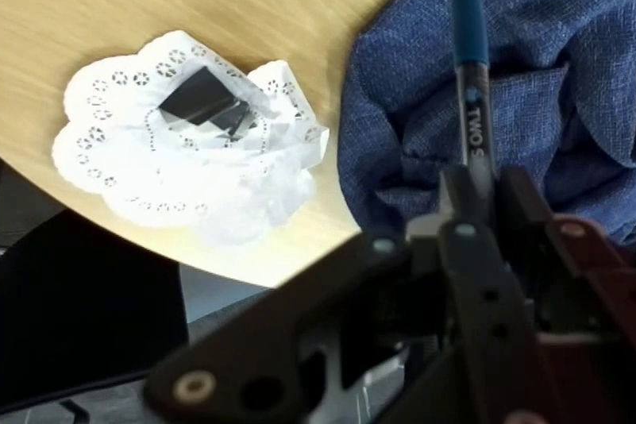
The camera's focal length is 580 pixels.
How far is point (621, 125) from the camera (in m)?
0.46
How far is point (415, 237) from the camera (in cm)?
13.5
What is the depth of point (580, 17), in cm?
40.8
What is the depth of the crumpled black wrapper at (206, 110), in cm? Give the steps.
Real size ≈ 5.3 cm
Edges: (179, 85), (233, 134)
Size in pixels = √((233 - 179)² + (134 - 85)²) = 73 px
Distance = focal length × real size / size in pixels = 580 × 5.3 / 73 = 42.1 cm
